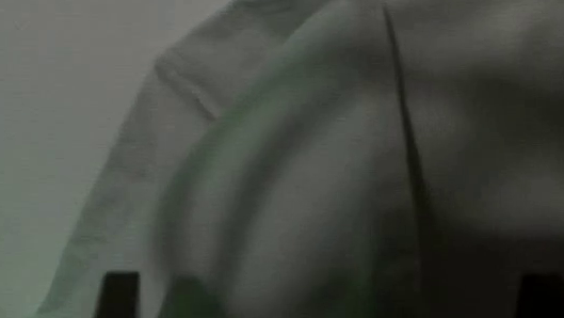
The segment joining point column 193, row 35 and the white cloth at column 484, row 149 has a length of 8 centimeters.
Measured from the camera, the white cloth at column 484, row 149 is 20 centimeters away.
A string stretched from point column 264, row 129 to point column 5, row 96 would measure 11 centimeters.
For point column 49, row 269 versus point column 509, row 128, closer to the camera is point column 509, row 128.
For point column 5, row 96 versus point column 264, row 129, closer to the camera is point column 264, row 129.
